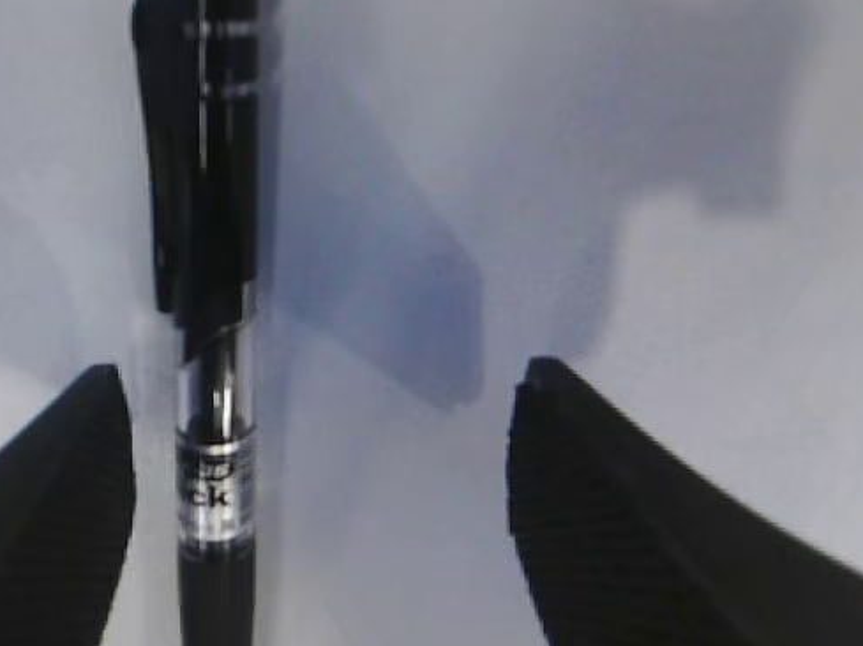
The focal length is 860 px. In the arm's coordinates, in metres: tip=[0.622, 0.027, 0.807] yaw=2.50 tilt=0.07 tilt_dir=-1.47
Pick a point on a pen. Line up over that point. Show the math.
Pen: pixel (210, 274)
Going straight down, the gripper lands at: (316, 355)
Gap right in the picture ≈ -0.015 m
Gap up in the picture ≈ 0.016 m
Picture right, in the arm's axes = (cos(yaw), sin(yaw)) = (cos(2.50), sin(2.50)) = (-0.801, 0.598)
Picture up, in the arm's axes = (-sin(yaw), cos(yaw)) = (-0.598, -0.801)
Move = gap right · picture right + gap up · picture up = -0.015 · (-0.801, 0.598) + 0.016 · (-0.598, -0.801) = (0.002, -0.022) m
New position = tip + move = (0.622, 0.027) + (0.002, -0.022) = (0.624, 0.005) m
Distance to move = √(0.002² + (-0.022)²) = 0.022 m
Lined up before moving (within 0.02 m)? 0.022 ≥ 0.02, so no
